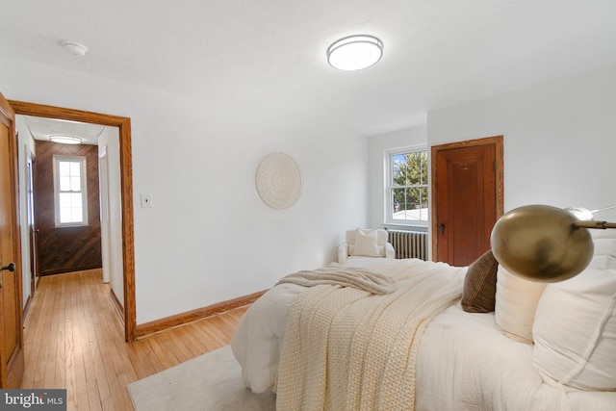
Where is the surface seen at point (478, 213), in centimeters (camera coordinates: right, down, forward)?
(197, 9, 325)

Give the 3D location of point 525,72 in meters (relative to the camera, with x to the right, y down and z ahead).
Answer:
(1.95, -1.19, 2.53)

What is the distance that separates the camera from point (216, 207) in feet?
10.5

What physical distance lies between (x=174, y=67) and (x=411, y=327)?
253 cm

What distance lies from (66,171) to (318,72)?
5.19 meters

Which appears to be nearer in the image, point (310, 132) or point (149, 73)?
point (149, 73)

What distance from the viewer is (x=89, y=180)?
17.2 feet

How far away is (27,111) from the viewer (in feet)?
7.11

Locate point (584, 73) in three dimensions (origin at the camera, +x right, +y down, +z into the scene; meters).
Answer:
(2.52, -1.20, 2.57)

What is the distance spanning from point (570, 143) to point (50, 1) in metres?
4.08

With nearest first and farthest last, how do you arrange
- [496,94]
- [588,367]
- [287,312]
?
1. [588,367]
2. [287,312]
3. [496,94]

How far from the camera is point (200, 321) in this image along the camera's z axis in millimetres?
3012

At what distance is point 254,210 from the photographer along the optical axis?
138 inches

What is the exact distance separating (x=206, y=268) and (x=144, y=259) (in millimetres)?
628

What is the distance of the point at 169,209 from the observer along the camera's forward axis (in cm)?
286

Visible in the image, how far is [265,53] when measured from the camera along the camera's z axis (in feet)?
6.96

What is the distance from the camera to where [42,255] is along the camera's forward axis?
15.9 feet

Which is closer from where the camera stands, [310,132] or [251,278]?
[251,278]

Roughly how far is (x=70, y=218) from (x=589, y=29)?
23.5ft

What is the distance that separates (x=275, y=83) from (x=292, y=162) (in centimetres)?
131

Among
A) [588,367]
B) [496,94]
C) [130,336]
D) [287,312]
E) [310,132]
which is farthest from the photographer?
[310,132]

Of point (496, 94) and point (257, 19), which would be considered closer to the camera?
point (257, 19)

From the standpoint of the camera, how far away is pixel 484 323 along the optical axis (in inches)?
50.1
